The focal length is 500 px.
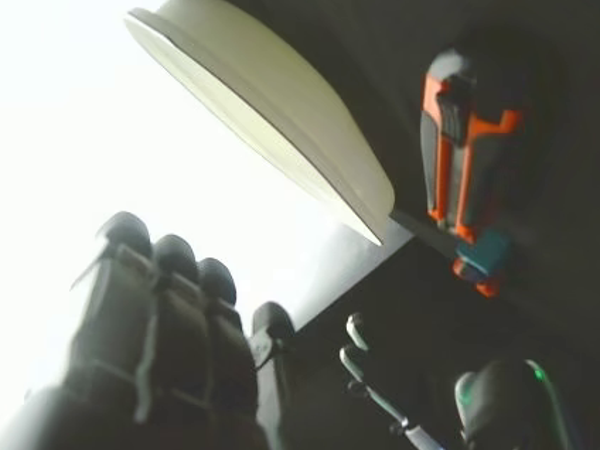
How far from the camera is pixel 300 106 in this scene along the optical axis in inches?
9.19

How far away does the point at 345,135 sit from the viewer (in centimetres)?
25.7

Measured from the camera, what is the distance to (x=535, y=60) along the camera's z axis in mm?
115

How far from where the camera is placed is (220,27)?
0.228 meters

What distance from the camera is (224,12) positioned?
0.236m

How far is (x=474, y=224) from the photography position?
0.203m

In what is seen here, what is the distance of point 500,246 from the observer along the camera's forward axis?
0.891ft

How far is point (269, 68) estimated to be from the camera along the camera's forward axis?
227 millimetres
